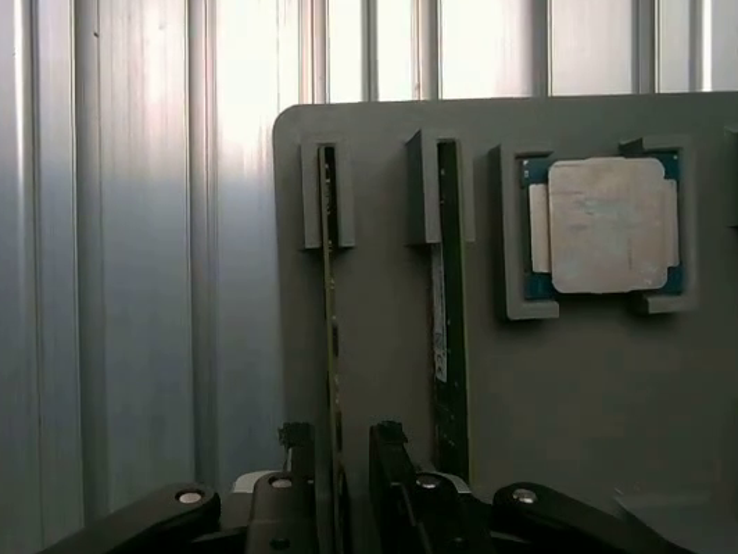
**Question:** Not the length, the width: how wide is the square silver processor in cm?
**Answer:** 4.3

